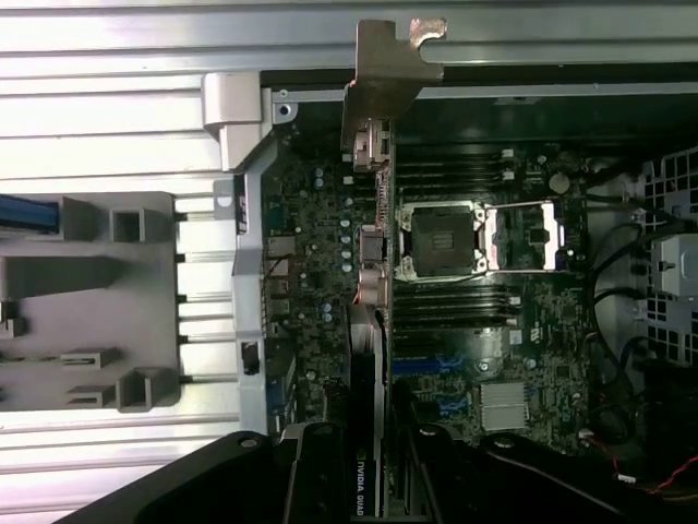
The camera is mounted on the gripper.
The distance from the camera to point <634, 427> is 399 mm.
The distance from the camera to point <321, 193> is 401 mm.
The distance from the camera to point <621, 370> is 392 mm.
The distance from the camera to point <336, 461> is 92 mm.
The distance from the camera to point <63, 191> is 412 mm.
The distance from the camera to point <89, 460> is 419 mm.
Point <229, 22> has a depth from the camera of 413 mm.
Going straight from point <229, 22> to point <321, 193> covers 192 mm.
